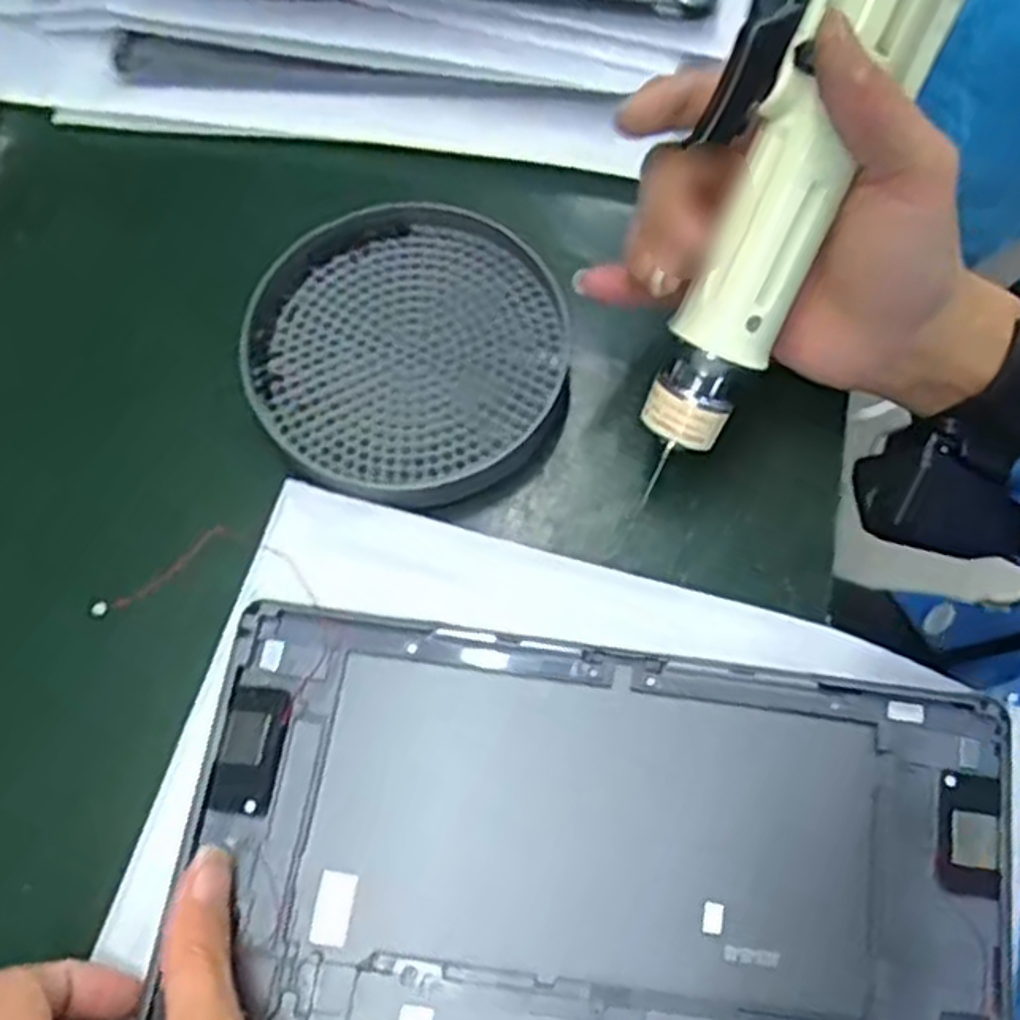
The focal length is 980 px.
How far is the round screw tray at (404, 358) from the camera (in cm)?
36.1
